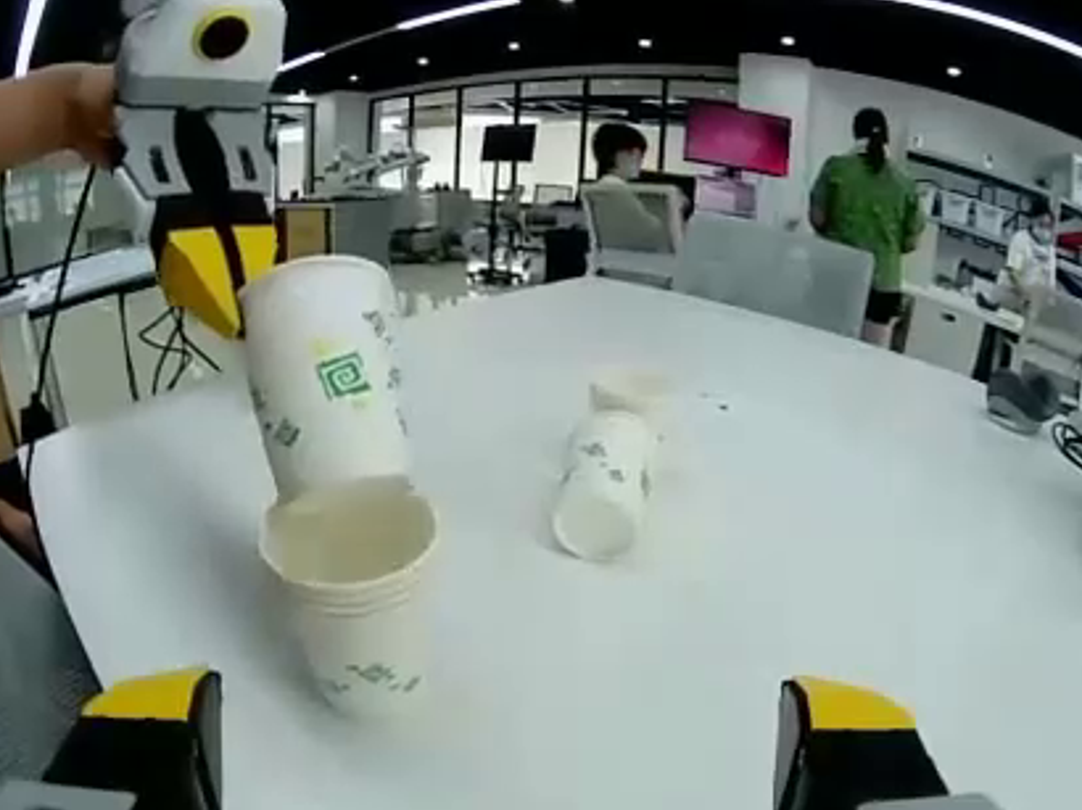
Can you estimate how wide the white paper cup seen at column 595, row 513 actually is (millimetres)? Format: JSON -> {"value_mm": 54}
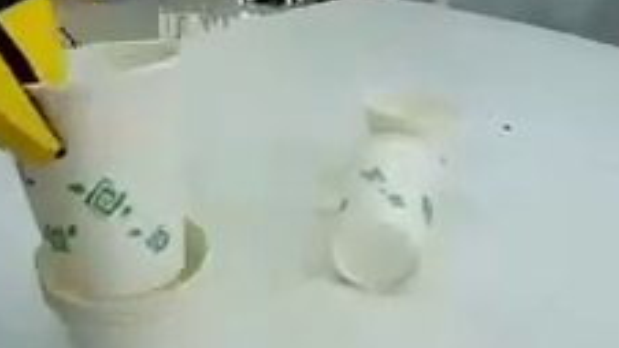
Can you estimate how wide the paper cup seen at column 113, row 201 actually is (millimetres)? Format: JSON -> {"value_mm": 55}
